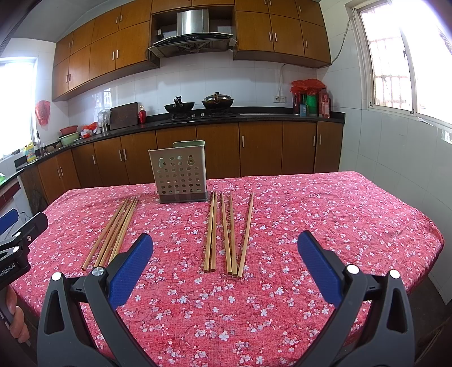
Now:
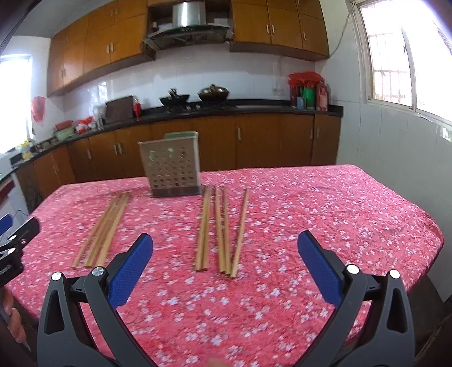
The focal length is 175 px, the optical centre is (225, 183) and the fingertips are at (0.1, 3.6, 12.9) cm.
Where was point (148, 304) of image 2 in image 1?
[158, 303]
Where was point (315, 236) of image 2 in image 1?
[317, 238]
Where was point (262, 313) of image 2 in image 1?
[266, 310]
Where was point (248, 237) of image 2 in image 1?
[253, 240]
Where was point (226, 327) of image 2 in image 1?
[233, 324]
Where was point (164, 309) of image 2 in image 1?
[174, 307]
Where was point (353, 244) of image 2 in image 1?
[353, 247]
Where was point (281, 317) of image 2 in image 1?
[285, 314]
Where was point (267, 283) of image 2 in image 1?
[271, 282]
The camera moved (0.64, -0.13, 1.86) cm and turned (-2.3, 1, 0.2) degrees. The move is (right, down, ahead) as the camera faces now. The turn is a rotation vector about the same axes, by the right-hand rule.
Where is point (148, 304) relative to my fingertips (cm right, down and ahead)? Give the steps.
Match in image 1: (158, 303)
Lens distortion: too large to triangulate
Estimated depth ≈ 17.0 cm
Right of the camera ≈ -10.1 cm
Down from the camera ≈ 15.7 cm
From the fingertips = (right, down, depth) − fingertips = (-10.1, 15.7, 17.0) − (0.1, 3.6, 12.9) = (-10.2, 12.1, 4.1) cm
If I closed now, would that point be between the fingertips? no
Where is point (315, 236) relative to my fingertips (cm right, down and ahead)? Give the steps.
Match in image 1: (317, 238)
Lens distortion: too large to triangulate
Estimated depth ≈ 26.8 cm
Right of the camera ≈ 15.9 cm
Down from the camera ≈ 9.3 cm
From the fingertips = (right, down, depth) − fingertips = (15.9, 9.3, 26.8) − (0.1, 3.6, 12.9) = (15.8, 5.7, 13.9) cm
If I closed now, would that point be between the fingertips? no
